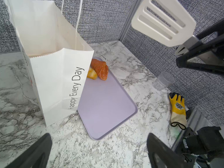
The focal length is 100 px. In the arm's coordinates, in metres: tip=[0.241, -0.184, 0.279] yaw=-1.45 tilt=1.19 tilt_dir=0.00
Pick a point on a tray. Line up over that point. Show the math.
Tray: at (102, 105)
Spot straight below the gripper: (71, 161)
Gap right in the image ≈ 0.101 m
Gap up in the image ≈ 0.187 m
Image right, in the arm's axes = (cos(yaw), sin(yaw)) = (cos(-1.45), sin(-1.45)) = (0.121, -0.993)
Image up, in the arm's axes = (-sin(yaw), cos(yaw)) = (0.993, 0.121)
Move = gap right × image right + gap up × image up = 0.101 × (0.121, -0.993) + 0.187 × (0.993, 0.121) = (0.198, -0.078) m
Goal = tip + move = (0.241, -0.184) + (0.198, -0.078) = (0.439, -0.262) m
Length of the move = √(0.198² + (-0.078)²) = 0.213 m
Lined up before the move (within 0.02 m)? 0.213 ≥ 0.02, so no
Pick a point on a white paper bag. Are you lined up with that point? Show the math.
White paper bag: at (52, 77)
Spot straight below the gripper: (71, 161)
Gap right in the image ≈ -0.073 m
Gap up in the image ≈ 0.105 m
Image right, in the arm's axes = (cos(yaw), sin(yaw)) = (cos(-1.45), sin(-1.45)) = (0.121, -0.993)
Image up, in the arm's axes = (-sin(yaw), cos(yaw)) = (0.993, 0.121)
Move = gap right × image right + gap up × image up = -0.073 × (0.121, -0.993) + 0.105 × (0.993, 0.121) = (0.095, 0.085) m
Goal = tip + move = (0.241, -0.184) + (0.095, 0.085) = (0.336, -0.099) m
Length of the move = √(0.095² + 0.085²) = 0.127 m
Lined up (within 0.02 m)? 0.127 ≥ 0.02, so no
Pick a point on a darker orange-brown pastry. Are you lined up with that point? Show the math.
Darker orange-brown pastry: at (100, 69)
Spot straight below the gripper: (71, 161)
Gap right in the image ≈ 0.083 m
Gap up in the image ≈ 0.358 m
Image right, in the arm's axes = (cos(yaw), sin(yaw)) = (cos(-1.45), sin(-1.45)) = (0.121, -0.993)
Image up, in the arm's axes = (-sin(yaw), cos(yaw)) = (0.993, 0.121)
Move = gap right × image right + gap up × image up = 0.083 × (0.121, -0.993) + 0.358 × (0.993, 0.121) = (0.366, -0.039) m
Goal = tip + move = (0.241, -0.184) + (0.366, -0.039) = (0.607, -0.223) m
Length of the move = √(0.366² + (-0.039)²) = 0.368 m
Lined up (within 0.02 m)? 0.368 ≥ 0.02, so no
